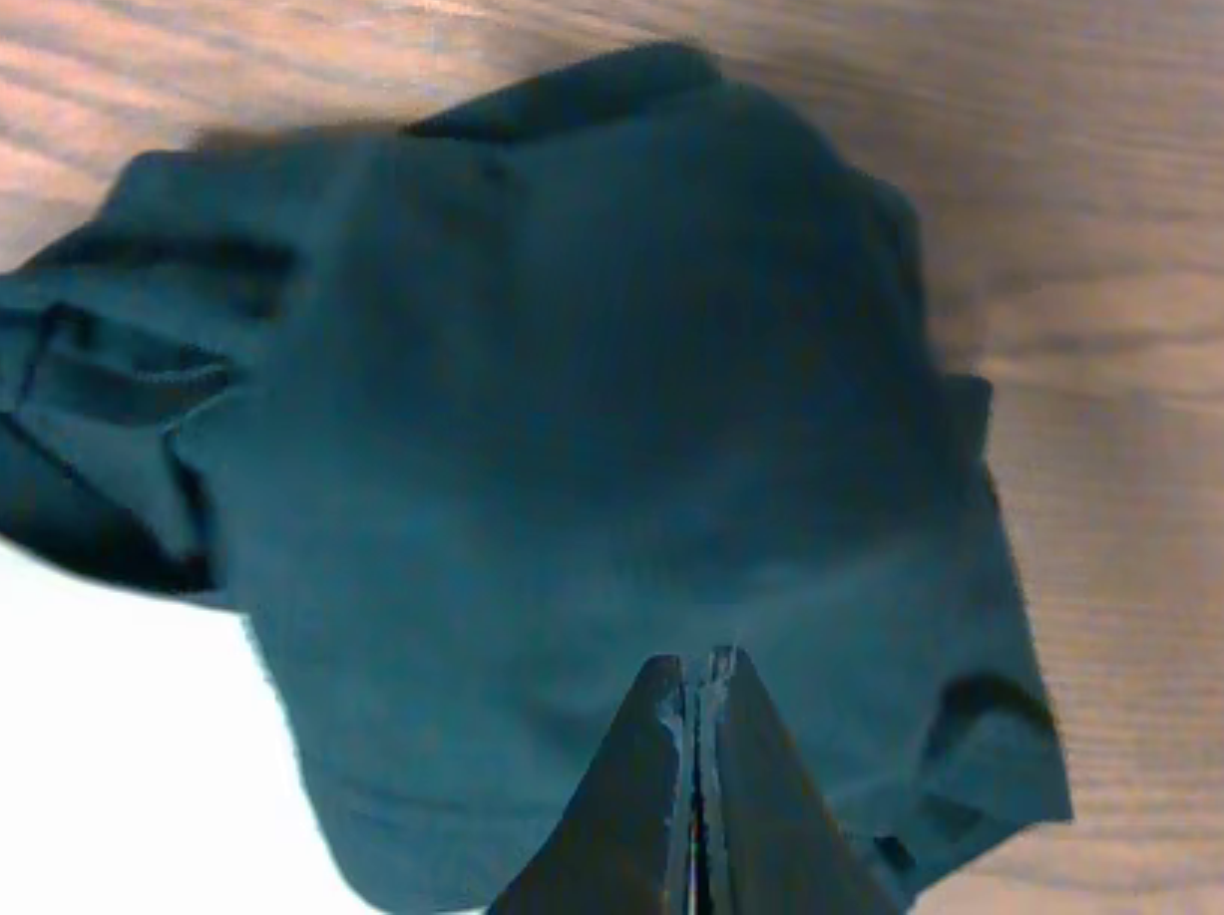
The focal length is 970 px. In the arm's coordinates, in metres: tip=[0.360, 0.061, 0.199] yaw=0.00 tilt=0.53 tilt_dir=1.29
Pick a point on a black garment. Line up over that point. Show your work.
Black garment: pixel (462, 390)
Spot straight below the gripper: (612, 577)
Offset right in the image ≈ -0.033 m
Offset up in the image ≈ 0.040 m
Image right, in the arm's axes = (cos(yaw), sin(yaw)) = (cos(0.00), sin(0.00)) = (1.000, 0.000)
Image up, in the arm's axes = (-sin(yaw), cos(yaw)) = (0.000, 1.000)
Move = offset right × image right + offset up × image up = -0.033 × (1.000, 0.000) + 0.040 × (0.000, 1.000) = (-0.033, 0.040) m
Target = tip + move = (0.360, 0.061) + (-0.033, 0.040) = (0.327, 0.101) m
Length of the move = √((-0.033)² + 0.040²) = 0.052 m
Already lined up (within 0.02 m)? 0.052 ≥ 0.02, so no
